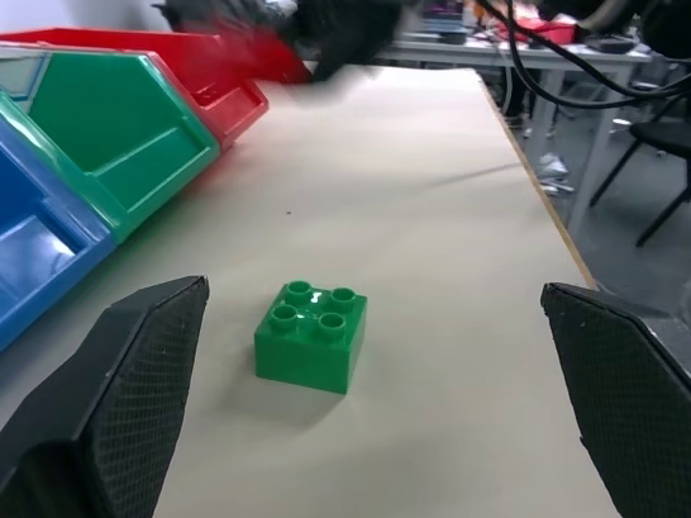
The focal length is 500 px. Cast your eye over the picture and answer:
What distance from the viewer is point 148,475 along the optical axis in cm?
7.0

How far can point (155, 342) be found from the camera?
0.241ft

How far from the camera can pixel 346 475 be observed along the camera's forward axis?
140mm

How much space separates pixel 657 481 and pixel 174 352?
74mm

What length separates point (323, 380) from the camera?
0.167 m

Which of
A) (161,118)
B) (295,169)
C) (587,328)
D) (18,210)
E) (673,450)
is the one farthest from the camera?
(295,169)

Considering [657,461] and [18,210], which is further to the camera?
[18,210]

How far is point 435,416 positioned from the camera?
16.2cm

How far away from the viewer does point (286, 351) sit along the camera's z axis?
6.45 inches

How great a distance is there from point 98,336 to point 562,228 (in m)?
0.274

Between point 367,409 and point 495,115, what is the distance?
0.437 m

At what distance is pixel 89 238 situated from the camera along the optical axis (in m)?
0.178

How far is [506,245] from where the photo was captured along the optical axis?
267 mm

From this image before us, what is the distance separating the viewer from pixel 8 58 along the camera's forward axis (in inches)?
10.85

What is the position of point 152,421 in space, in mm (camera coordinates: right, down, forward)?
(-28, 24, 72)

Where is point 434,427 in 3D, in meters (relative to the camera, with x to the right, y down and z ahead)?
(0.028, 0.054, 0.158)

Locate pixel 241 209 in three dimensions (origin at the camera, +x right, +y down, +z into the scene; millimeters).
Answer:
(-61, -29, 291)

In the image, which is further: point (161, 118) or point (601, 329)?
point (161, 118)

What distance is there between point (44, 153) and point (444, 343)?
0.166m

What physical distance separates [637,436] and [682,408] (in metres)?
0.010

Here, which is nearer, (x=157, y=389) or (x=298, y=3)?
(x=157, y=389)

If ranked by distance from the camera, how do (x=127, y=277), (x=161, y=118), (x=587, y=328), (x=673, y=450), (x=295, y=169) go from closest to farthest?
(x=673, y=450) < (x=587, y=328) < (x=127, y=277) < (x=161, y=118) < (x=295, y=169)

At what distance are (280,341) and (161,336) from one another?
0.286ft
